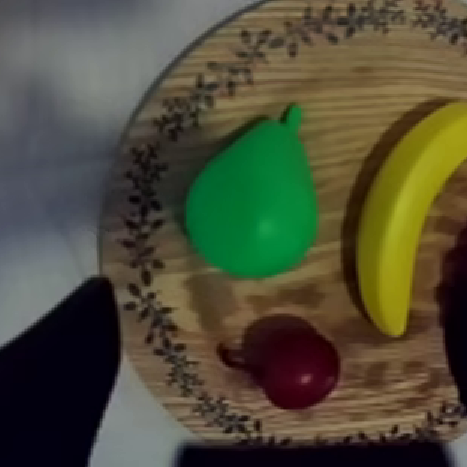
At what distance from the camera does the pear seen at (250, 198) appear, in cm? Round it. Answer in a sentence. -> Looking through the camera, the pear seen at (250, 198) is about 30 centimetres away.
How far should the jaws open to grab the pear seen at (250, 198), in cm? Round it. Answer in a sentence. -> Side to side, the width of the pear seen at (250, 198) is about 7 centimetres.
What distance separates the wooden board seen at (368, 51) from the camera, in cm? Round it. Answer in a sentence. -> The wooden board seen at (368, 51) is at a depth of 34 centimetres.
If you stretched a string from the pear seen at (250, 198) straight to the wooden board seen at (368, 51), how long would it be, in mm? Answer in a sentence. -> The Euclidean distance from the pear seen at (250, 198) to the wooden board seen at (368, 51) measures 123 millimetres.
